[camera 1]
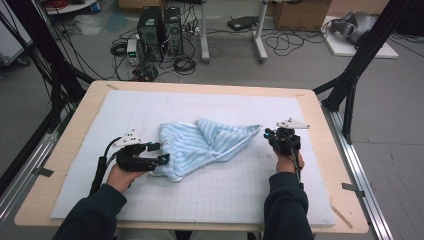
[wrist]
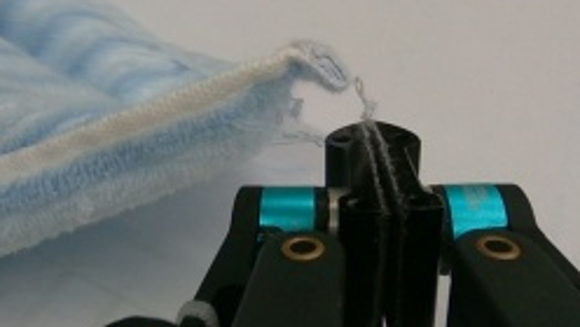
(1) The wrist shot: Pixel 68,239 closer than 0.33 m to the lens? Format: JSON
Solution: {"estimate": true}
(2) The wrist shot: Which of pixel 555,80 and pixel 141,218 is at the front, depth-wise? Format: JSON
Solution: {"estimate": "pixel 141,218"}
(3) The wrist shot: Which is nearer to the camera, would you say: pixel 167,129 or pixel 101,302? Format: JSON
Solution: {"estimate": "pixel 167,129"}
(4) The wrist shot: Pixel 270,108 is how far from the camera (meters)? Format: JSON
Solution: {"estimate_m": 0.127}
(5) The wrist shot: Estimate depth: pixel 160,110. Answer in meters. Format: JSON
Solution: {"estimate_m": 0.129}
